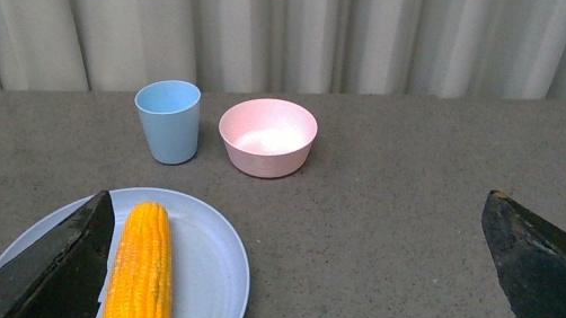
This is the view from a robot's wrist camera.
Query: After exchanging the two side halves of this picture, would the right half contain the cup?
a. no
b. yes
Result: b
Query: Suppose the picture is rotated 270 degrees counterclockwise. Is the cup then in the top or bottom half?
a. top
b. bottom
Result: a
